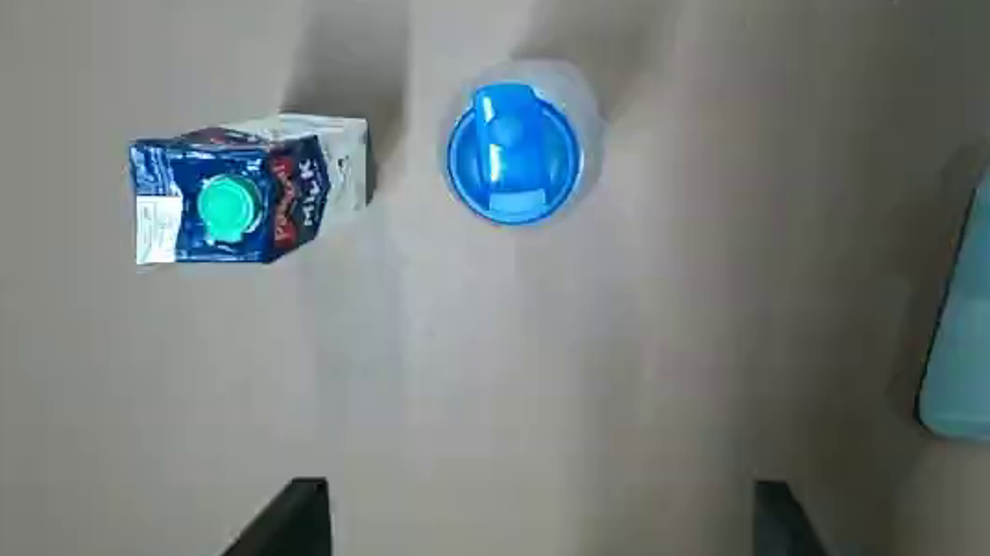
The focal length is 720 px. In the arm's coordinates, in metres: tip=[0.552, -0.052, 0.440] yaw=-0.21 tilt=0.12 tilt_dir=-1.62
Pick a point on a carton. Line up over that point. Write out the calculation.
Carton: at (248, 193)
Where the gripper would land: (571, 185)
Error right in the image ≈ -0.187 m
Error up in the image ≈ 0.022 m
Image right, in the arm's axes = (cos(yaw), sin(yaw)) = (cos(-0.21), sin(-0.21)) = (0.978, -0.208)
Image up, in the arm's axes = (-sin(yaw), cos(yaw)) = (0.208, 0.978)
Move = error right × image right + error up × image up = -0.187 × (0.978, -0.208) + 0.022 × (0.208, 0.978) = (-0.178, 0.060) m
Goal = tip + move = (0.552, -0.052) + (-0.178, 0.060) = (0.374, 0.008) m
Distance to move = √((-0.178)² + 0.060²) = 0.188 m
Already lined up (within 0.02 m)? 0.188 ≥ 0.02, so no
